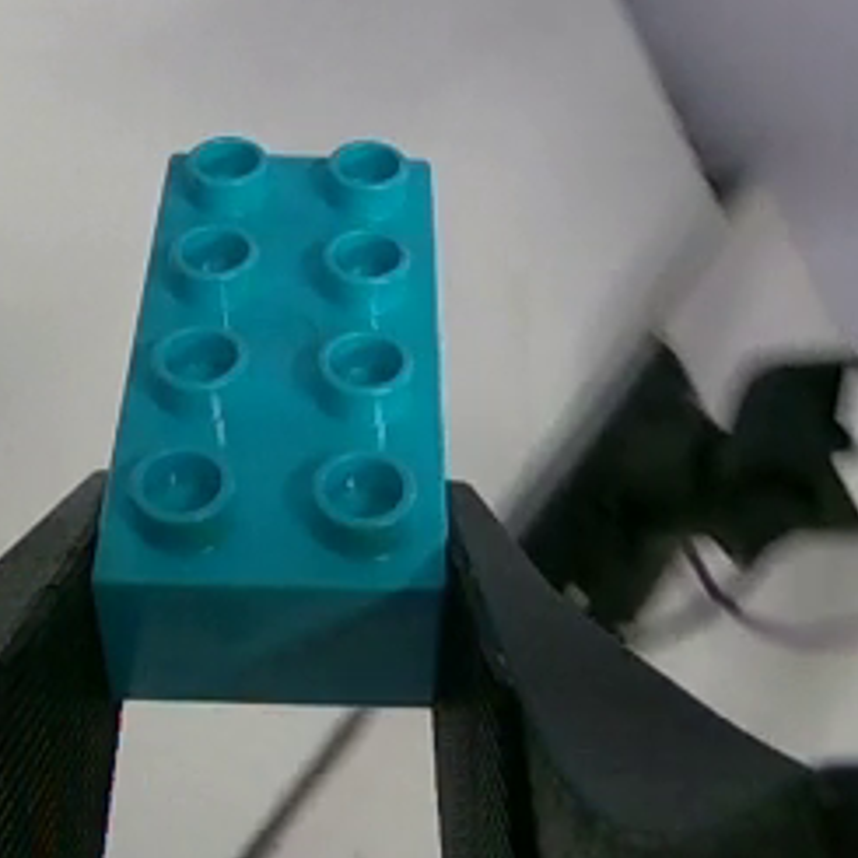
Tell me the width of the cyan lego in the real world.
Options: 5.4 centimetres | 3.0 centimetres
3.0 centimetres
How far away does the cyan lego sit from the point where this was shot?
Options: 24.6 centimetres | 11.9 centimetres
11.9 centimetres
